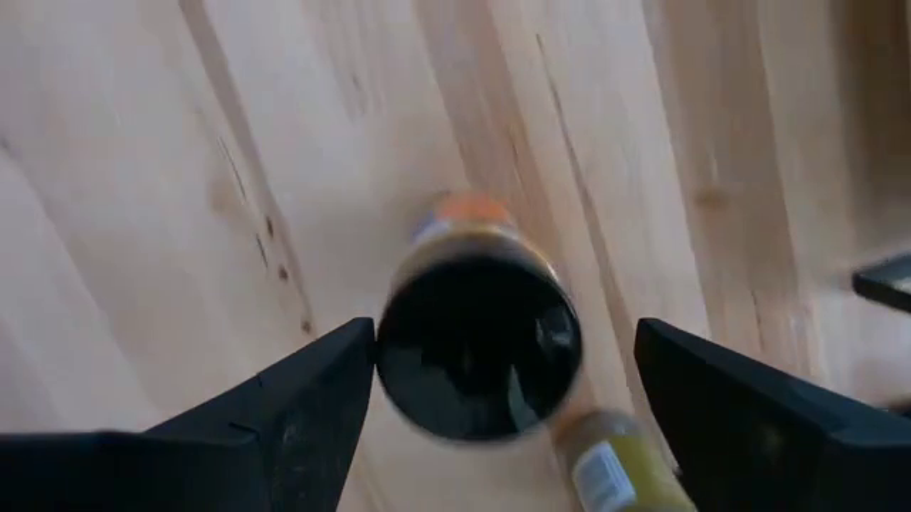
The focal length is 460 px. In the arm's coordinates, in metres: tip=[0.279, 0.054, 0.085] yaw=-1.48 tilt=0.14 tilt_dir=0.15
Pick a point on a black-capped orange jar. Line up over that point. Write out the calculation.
Black-capped orange jar: pixel (478, 334)
Where the gripper would land: (509, 336)
Offset right in the picture ~ -0.007 m
Offset up in the picture ~ 0.003 m
Picture right, in the arm's axes = (cos(yaw), sin(yaw)) = (cos(-1.48), sin(-1.48)) = (0.091, -0.996)
Picture up, in the arm's axes = (-sin(yaw), cos(yaw)) = (0.996, 0.091)
Move = offset right * picture right + offset up * picture up = -0.007 * (0.091, -0.996) + 0.003 * (0.996, 0.091) = (0.002, 0.007) m
Target = tip + move = (0.279, 0.054) + (0.002, 0.007) = (0.281, 0.061) m
Length of the move = sqrt(0.002**2 + 0.007**2) = 0.007 m
Already lined up (within 0.02 m)? 0.007 < 0.02, so yes
